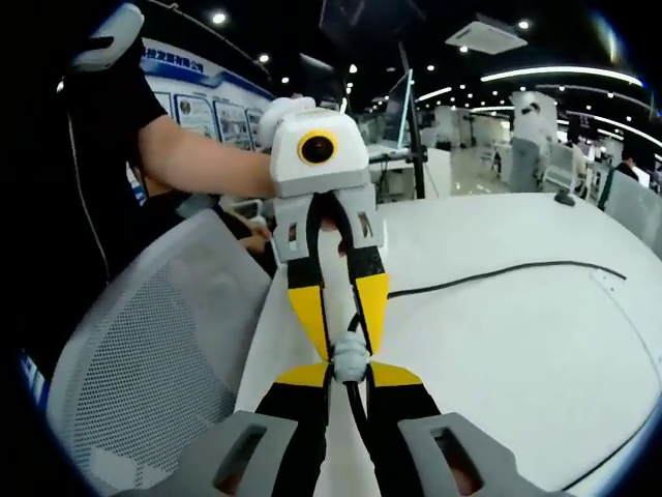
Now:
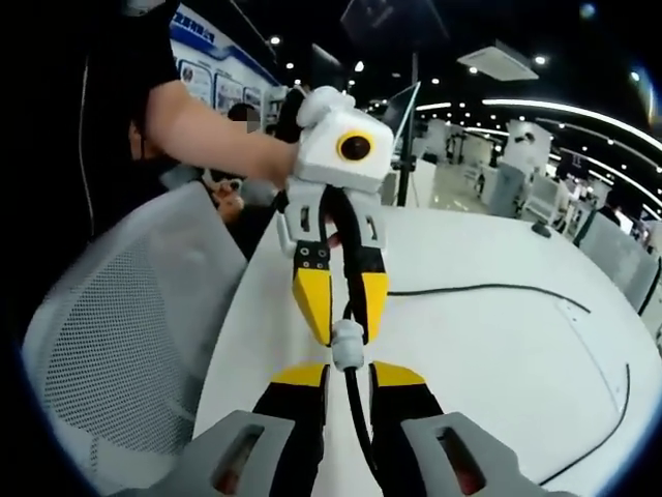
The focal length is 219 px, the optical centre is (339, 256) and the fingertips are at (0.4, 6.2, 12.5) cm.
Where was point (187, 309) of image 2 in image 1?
[220, 330]
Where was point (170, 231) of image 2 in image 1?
[191, 259]
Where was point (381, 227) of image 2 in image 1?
[376, 223]
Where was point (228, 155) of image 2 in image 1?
[225, 179]
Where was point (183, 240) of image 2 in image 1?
[206, 266]
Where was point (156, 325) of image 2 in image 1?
[188, 350]
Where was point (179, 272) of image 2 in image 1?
[208, 296]
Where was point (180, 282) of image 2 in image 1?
[211, 305]
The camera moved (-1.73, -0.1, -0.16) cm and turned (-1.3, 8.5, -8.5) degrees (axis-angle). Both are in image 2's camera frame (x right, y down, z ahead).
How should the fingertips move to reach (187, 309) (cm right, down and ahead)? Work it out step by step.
In image 1: (220, 330)
Lens distortion: too large to triangulate
Depth ≈ 21.9 cm
Right of the camera ≈ -18.8 cm
Down from the camera ≈ 6.5 cm
From the fingertips = (right, down, depth) − fingertips = (-18.8, 6.5, 21.9) − (0.4, 6.2, 12.5) = (-19.2, 0.3, 9.4) cm
Would the fingertips close on that exact spot? no
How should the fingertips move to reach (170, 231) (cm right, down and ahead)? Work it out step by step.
In image 1: (191, 259)
Lens distortion: too large to triangulate
Depth ≈ 22.6 cm
Right of the camera ≈ -22.4 cm
Down from the camera ≈ -3.4 cm
From the fingertips = (right, down, depth) − fingertips = (-22.4, -3.4, 22.6) − (0.4, 6.2, 12.5) = (-22.8, -9.6, 10.1) cm
Would the fingertips close on that exact spot? no
